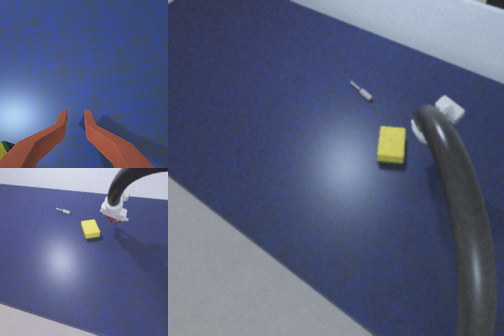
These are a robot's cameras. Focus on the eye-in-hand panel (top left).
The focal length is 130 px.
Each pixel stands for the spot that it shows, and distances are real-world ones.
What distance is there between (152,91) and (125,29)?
0.314ft

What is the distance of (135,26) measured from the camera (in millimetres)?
187

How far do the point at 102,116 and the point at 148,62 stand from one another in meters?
0.090

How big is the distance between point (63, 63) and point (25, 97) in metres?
0.068

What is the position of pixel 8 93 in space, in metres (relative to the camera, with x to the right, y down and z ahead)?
(-0.101, 0.013, 0.162)

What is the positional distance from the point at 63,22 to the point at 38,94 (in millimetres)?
121

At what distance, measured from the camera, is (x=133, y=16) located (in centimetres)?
19.3

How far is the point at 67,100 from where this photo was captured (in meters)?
0.154

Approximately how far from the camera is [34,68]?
0.173 m

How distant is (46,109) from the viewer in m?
0.152

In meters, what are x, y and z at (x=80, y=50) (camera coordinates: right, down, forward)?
(-0.005, -0.046, 0.178)

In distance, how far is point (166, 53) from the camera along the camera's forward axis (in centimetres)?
16.8

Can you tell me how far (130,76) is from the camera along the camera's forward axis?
16.0 cm

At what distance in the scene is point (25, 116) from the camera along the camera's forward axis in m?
0.150

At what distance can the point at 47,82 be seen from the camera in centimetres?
16.4

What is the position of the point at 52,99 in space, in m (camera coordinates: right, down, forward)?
(-0.039, 0.019, 0.156)
